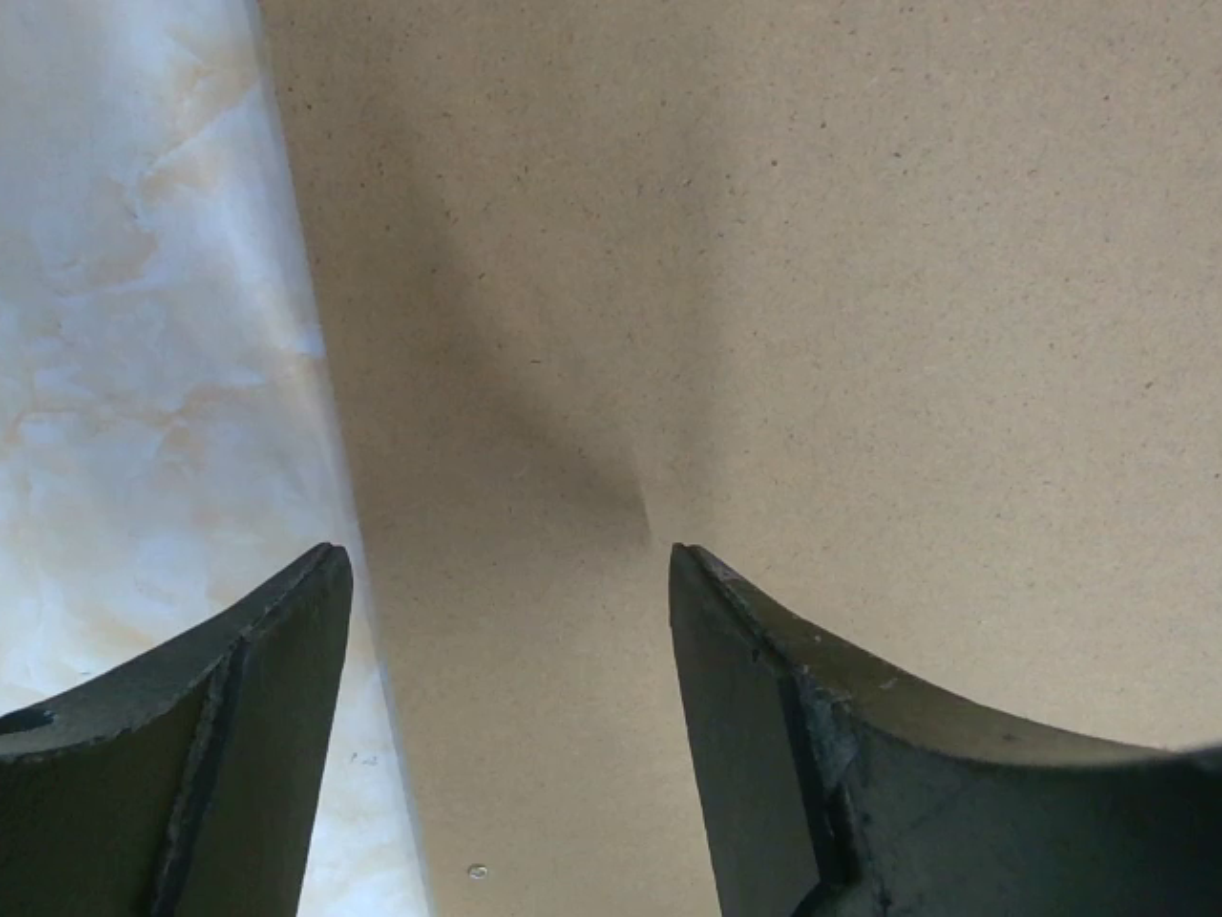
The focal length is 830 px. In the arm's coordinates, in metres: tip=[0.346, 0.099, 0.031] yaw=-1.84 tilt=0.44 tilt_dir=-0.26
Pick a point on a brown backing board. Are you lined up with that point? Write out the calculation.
Brown backing board: at (812, 281)
Spot straight below the gripper: (508, 527)
Gap right in the picture ≈ 0.052 m
Gap up in the picture ≈ 0.049 m
Picture right, in the arm's axes = (cos(yaw), sin(yaw)) = (cos(-1.84), sin(-1.84)) = (-0.266, -0.964)
Picture up, in the arm's axes = (-sin(yaw), cos(yaw)) = (0.964, -0.266)
Move = gap right × picture right + gap up × picture up = 0.052 × (-0.266, -0.964) + 0.049 × (0.964, -0.266) = (0.033, -0.063) m
Goal = tip + move = (0.346, 0.099) + (0.033, -0.063) = (0.379, 0.036) m
Length of the move = √(0.033² + (-0.063)²) = 0.071 m
Lined up (within 0.02 m)? 0.071 ≥ 0.02, so no
